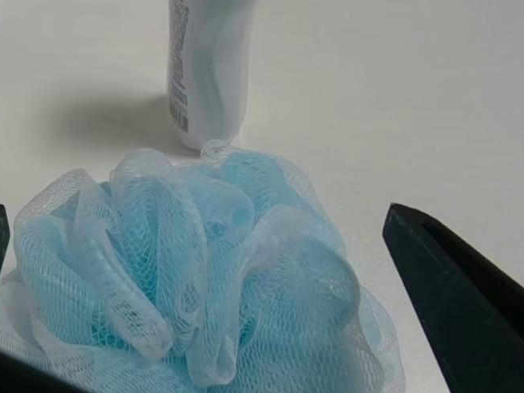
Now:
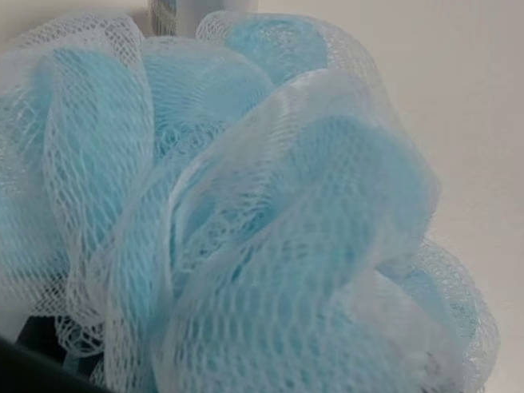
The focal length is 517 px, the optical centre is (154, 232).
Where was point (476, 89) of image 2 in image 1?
[421, 149]
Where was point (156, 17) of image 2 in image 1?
[172, 105]
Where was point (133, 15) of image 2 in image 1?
[155, 100]
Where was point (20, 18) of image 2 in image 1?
[69, 105]
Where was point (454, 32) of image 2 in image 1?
[404, 104]
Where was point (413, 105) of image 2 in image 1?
[372, 162]
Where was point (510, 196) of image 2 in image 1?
hidden
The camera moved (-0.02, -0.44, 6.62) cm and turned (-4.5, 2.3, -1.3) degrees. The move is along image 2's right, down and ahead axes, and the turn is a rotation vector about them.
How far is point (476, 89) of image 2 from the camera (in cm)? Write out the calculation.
Same point in image 1: (421, 149)
Lens distortion: small
Corrected for the turn = (421, 149) rotated by (4.5, -2.3, 1.3) degrees = (401, 115)
Disparity in x = 401 - 476 = -75 px
Pixels from centre = 401 - 154 = 247 px
Depth = (focal length · move right - pixels from centre · move ahead) / disparity = (517 · (-0.02) - 247 · 6.62) / (-75) = (-10.34 - 1635.14) / (-75) = -1645.48 / (-75) = 21.9 cm
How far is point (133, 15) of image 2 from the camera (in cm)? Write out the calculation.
Same point in image 1: (155, 100)
Lens distortion: small
Corrected for the turn = (155, 100) rotated by (4.5, -2.3, 1.3) degrees = (138, 55)
Disparity in y = 55 - 15 = 40 px
Pixels from centre = 55 - 232 = -177 px
Depth = (focal length · move down - pixels from centre · move ahead) / disparity = (517 · (-0.44) - (-177) · 6.62) / 40 = (-227.48 - (-1171.74)) / 40 = 944.26 / 40 = 23.6 cm
